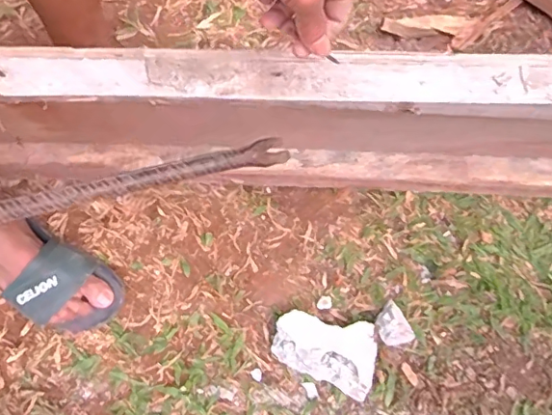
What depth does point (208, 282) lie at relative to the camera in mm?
786

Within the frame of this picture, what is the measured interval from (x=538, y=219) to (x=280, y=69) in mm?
552

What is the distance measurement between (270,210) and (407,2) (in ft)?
1.588

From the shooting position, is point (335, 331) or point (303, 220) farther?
point (303, 220)

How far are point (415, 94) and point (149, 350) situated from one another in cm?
50.6

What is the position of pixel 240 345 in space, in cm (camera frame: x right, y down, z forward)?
(-5.1, 19.7, 76.9)

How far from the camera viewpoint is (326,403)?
2.423ft

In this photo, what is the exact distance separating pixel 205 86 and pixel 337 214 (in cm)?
37.8

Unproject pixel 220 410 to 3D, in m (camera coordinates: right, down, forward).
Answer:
(-0.077, 0.280, 0.747)

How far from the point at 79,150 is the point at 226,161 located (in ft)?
1.079

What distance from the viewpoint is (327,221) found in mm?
828

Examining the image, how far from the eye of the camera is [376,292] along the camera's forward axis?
2.630 feet

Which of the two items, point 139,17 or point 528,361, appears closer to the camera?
point 528,361

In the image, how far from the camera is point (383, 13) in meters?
0.964

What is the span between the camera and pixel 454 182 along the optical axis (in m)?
0.738

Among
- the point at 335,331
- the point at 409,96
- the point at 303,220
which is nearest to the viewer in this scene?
the point at 409,96

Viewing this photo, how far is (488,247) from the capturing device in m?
0.830

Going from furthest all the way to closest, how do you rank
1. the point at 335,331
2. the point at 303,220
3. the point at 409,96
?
the point at 303,220, the point at 335,331, the point at 409,96

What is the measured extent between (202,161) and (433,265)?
450 mm

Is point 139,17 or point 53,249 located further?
point 139,17

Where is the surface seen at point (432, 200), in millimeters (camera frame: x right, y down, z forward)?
(249, -12, 855)

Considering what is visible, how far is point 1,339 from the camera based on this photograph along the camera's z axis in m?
0.770

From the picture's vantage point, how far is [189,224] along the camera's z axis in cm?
80.7
